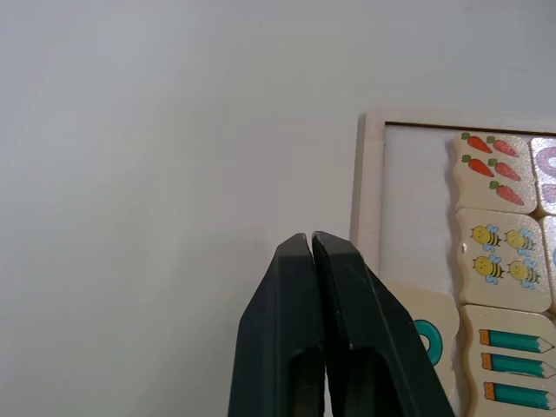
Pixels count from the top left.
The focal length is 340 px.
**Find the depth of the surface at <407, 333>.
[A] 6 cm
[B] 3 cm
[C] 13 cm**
A

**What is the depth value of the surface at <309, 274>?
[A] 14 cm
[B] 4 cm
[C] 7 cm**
C

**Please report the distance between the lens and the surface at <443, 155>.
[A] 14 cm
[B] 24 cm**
A

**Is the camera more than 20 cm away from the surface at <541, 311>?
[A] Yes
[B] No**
B

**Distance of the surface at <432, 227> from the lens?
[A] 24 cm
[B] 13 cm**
B

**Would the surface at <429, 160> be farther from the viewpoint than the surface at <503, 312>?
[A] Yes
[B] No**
A

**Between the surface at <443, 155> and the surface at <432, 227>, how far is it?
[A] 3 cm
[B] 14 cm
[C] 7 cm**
A

